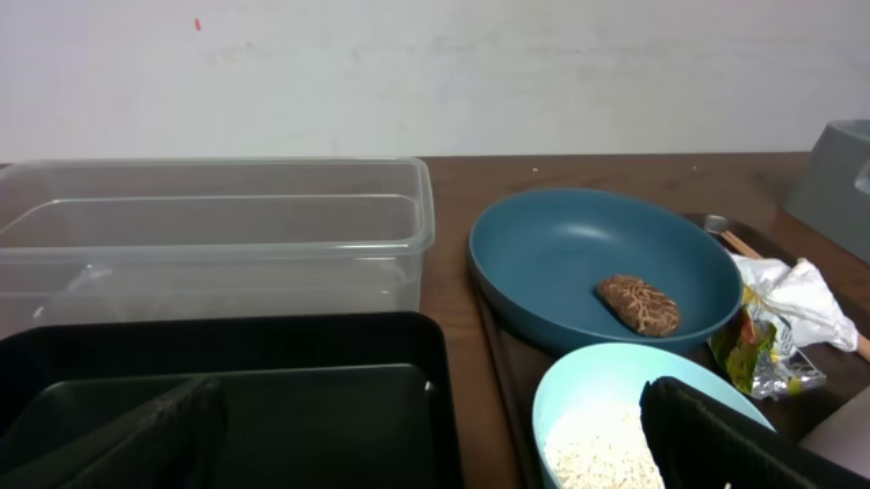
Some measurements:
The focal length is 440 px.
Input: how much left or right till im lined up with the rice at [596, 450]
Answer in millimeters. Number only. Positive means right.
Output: +86
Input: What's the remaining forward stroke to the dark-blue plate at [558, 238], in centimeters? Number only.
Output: 30.9
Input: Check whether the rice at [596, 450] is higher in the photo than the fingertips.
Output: no
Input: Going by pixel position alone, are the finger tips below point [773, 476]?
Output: no
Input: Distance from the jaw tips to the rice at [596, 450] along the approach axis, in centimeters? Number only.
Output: 9.5
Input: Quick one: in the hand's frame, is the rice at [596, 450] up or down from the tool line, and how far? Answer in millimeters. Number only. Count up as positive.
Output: -133
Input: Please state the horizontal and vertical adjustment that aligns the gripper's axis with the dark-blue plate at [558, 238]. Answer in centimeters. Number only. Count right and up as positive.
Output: (+11.3, -10.6)
